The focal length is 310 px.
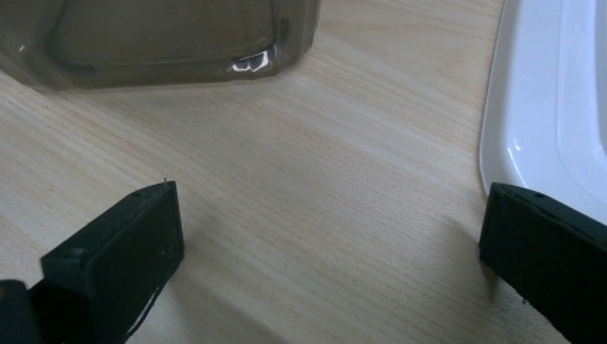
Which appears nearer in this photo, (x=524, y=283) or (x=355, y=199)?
(x=524, y=283)

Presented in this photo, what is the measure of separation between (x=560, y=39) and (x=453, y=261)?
0.344 ft

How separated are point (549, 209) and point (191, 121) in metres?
0.112

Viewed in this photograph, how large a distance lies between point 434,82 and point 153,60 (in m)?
0.116

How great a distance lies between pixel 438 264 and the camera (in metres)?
0.094

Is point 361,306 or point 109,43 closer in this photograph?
point 361,306

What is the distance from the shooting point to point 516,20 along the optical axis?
131 millimetres

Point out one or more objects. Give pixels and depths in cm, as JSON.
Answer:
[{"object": "white lid", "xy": [544, 108], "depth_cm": 11.0}, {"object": "bin", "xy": [163, 35], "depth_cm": 13.7}]

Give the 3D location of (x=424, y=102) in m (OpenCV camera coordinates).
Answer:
(0.048, -0.027, 0.122)

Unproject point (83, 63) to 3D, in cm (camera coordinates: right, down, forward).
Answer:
(-9.0, -4.4, 12.7)

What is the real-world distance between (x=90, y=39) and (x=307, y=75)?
9.6 cm

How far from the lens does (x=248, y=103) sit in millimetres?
122

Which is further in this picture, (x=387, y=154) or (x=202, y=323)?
(x=387, y=154)

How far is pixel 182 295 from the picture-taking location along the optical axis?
0.296 feet

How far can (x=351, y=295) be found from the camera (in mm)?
90

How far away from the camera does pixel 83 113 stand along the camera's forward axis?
120 mm

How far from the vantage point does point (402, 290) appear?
0.298ft

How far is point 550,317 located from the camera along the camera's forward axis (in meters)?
0.066
